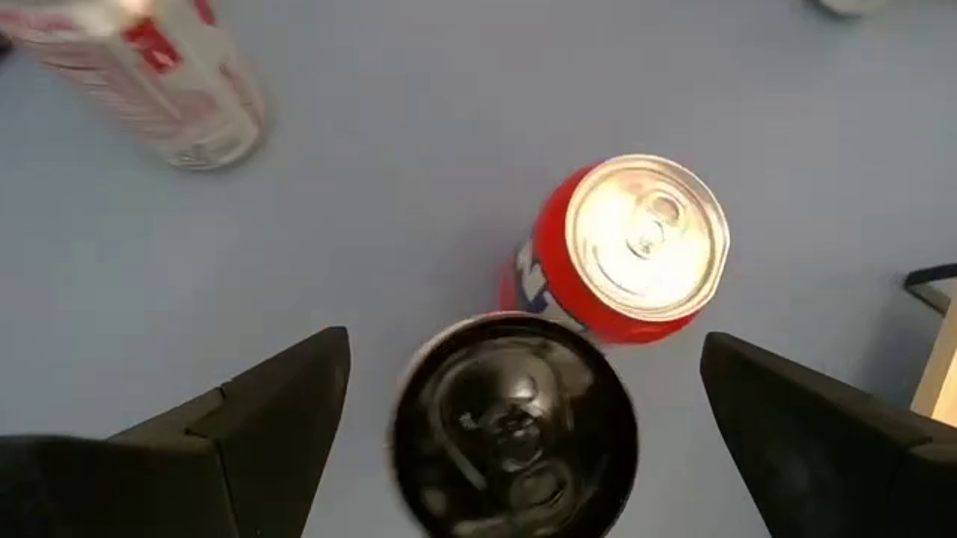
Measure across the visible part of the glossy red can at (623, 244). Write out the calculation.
Real size ≈ 6.2 cm
Edges: (541, 208), (716, 285)
Size in pixels = sqrt((716 - 541)^2 + (285 - 208)^2) = 191 px
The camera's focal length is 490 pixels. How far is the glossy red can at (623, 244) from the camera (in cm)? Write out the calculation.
Depth = focal length * real size / size in pixels = 490 * 6.2 / 191 = 15.9 cm
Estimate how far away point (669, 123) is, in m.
0.31
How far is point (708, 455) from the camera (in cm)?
26.8
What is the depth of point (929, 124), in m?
0.33
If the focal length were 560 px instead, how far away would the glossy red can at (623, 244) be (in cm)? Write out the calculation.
Depth = focal length * real size / size in pixels = 560 * 6.2 / 191 = 18.2 cm
